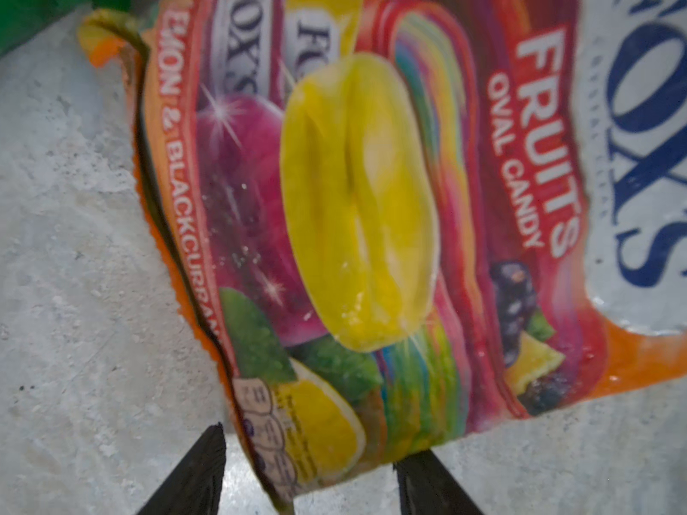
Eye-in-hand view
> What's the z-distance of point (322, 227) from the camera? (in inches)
Its depth is about 2.3 in.
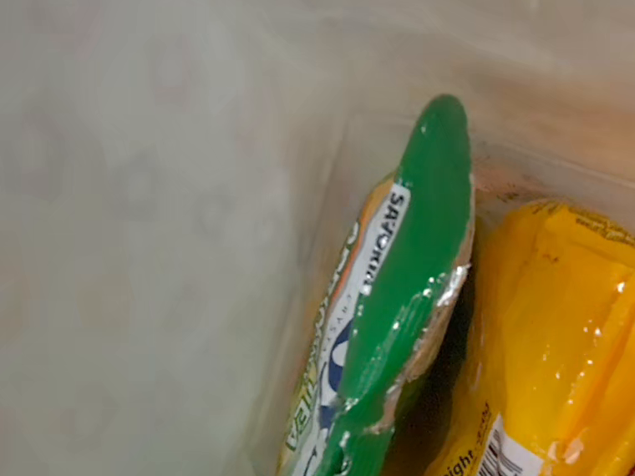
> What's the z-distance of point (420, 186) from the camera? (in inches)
Its depth is about 5.5 in.
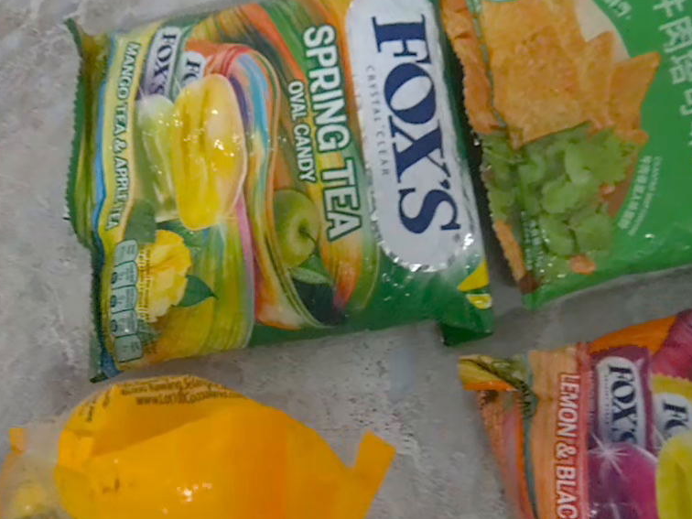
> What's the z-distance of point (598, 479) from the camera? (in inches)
Its depth is about 7.2 in.
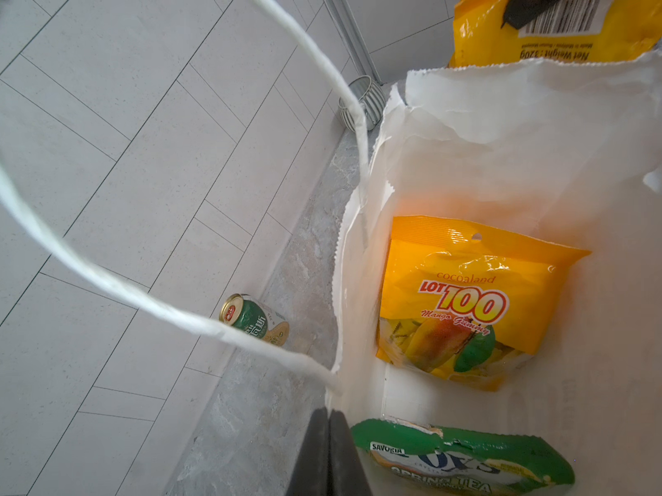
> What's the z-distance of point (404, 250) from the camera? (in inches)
Its depth is about 8.9 in.
